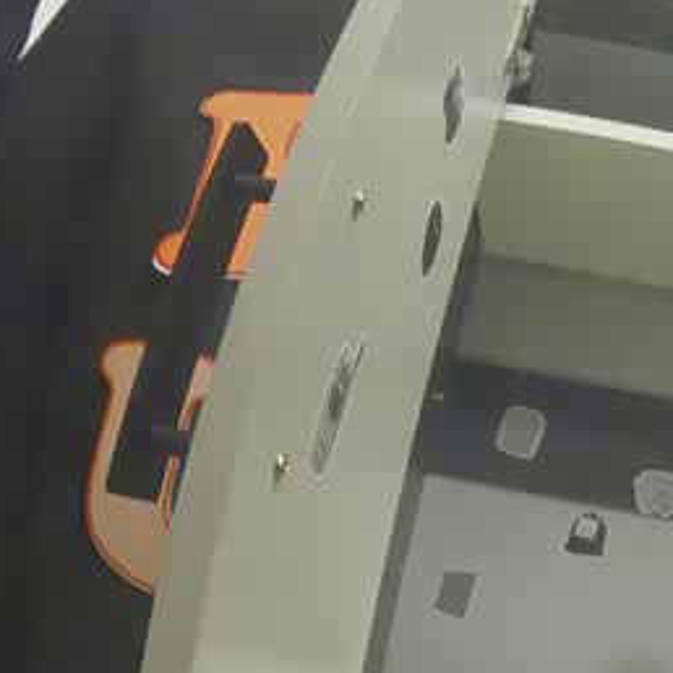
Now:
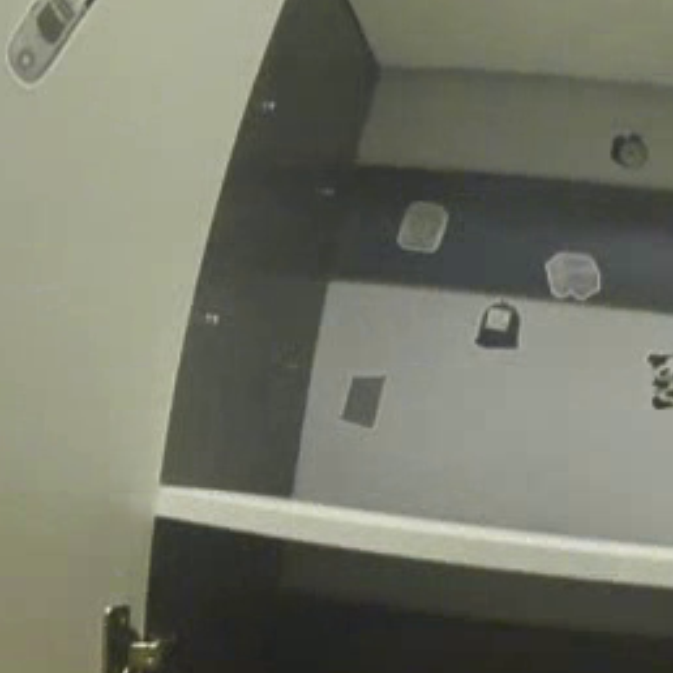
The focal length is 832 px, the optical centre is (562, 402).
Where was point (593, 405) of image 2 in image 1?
[664, 610]
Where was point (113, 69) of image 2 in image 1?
[364, 413]
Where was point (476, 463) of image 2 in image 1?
[552, 656]
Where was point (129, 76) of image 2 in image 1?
[370, 410]
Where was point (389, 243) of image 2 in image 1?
[488, 446]
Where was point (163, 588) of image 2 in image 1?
out of view
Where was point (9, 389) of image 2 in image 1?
out of view
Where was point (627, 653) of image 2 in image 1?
out of view
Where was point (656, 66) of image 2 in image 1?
out of view
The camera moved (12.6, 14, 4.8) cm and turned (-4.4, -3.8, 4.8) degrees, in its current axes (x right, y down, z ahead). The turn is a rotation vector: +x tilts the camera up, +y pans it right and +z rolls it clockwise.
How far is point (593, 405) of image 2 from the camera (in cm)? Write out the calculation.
Match in image 1: (664, 610)
Lens distortion: too large to triangulate
Estimated depth ≈ 66.3 cm
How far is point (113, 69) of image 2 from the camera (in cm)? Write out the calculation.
Match in image 1: (364, 413)
Lens distortion: too large to triangulate
Estimated depth ≈ 28.0 cm
